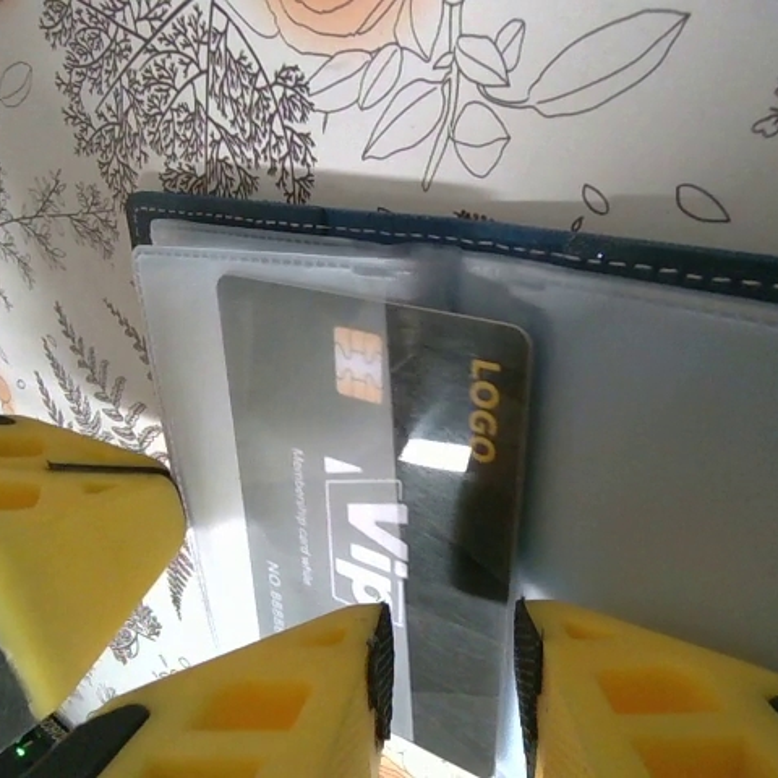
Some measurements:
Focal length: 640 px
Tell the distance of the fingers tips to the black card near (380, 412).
around 3.4 centimetres

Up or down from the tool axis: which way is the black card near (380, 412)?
up

